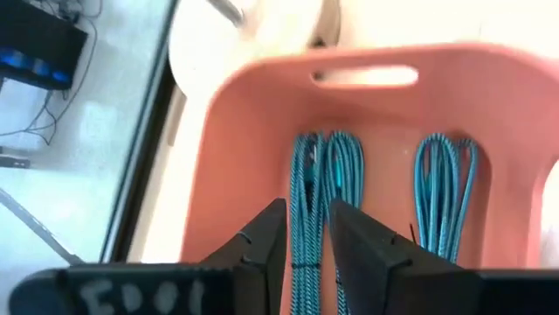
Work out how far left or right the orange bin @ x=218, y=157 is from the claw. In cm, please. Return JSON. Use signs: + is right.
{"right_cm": -4.5}

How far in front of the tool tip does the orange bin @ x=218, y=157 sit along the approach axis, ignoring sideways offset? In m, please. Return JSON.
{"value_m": 0.049}

